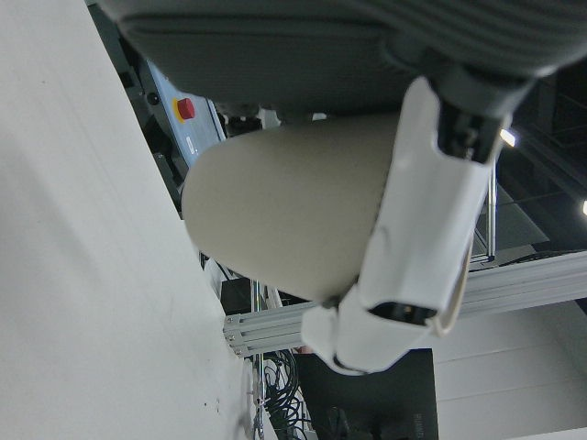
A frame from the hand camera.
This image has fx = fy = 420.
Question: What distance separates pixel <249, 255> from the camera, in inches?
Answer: 4.8in.

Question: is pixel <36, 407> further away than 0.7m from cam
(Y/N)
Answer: N.

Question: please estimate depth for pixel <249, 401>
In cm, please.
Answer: 70.2cm.

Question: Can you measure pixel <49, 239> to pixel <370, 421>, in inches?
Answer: 40.0in.

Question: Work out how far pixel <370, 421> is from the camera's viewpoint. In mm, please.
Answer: 1106mm.

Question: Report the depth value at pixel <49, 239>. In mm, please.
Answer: 317mm.

